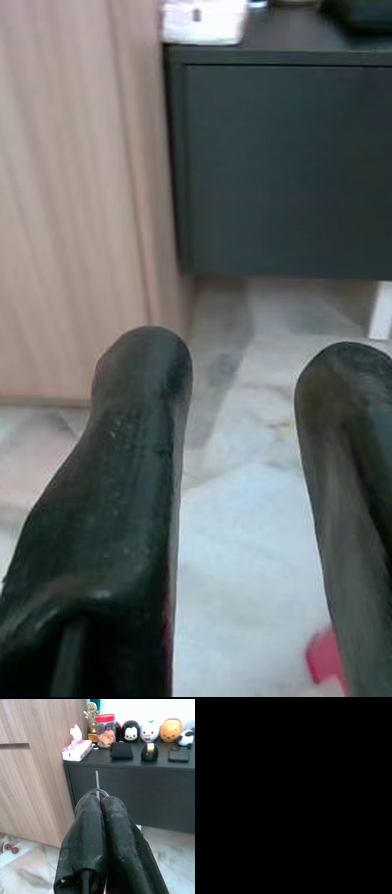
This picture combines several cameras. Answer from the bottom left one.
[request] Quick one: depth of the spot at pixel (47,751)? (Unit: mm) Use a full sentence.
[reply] The spot at pixel (47,751) is at a depth of 672 mm.
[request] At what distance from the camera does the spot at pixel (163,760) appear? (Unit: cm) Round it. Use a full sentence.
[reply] In this image, the depth of the spot at pixel (163,760) is roughly 71 cm.
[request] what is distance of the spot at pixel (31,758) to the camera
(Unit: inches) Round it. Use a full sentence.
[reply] Measured from the camera, the spot at pixel (31,758) is 24 in away.
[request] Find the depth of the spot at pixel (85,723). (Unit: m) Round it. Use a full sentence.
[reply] The distance between the lens and the spot at pixel (85,723) is 0.96 m.
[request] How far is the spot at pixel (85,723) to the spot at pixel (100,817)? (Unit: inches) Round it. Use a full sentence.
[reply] The actual distance between the spot at pixel (85,723) and the spot at pixel (100,817) is close to 40 in.
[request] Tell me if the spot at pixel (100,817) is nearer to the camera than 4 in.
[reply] Yes.
